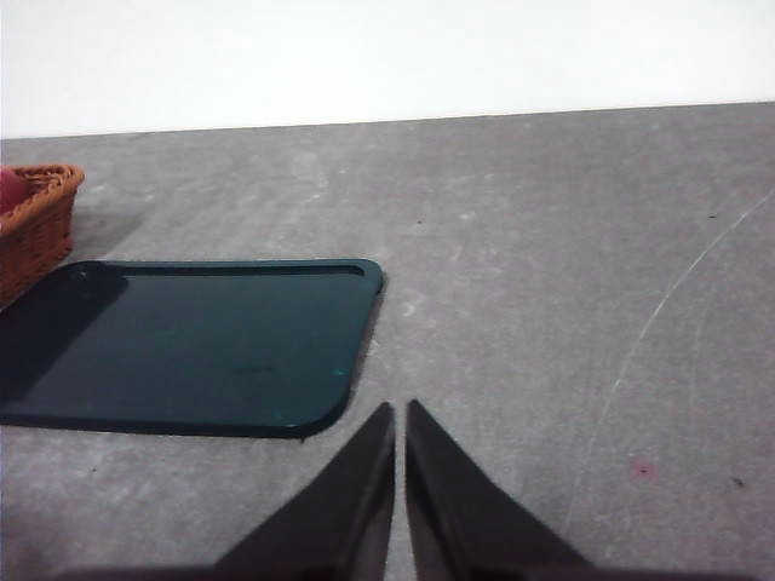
[request] How much reach is still needed along the approach axis to get level with the wicker basket at column 36, row 241 in cm? A rough figure will do.
[reply] 31 cm
[request] What lateral correction lines the TCP up with the wicker basket at column 36, row 241 in cm? A rough figure will do.
[reply] left: 28 cm
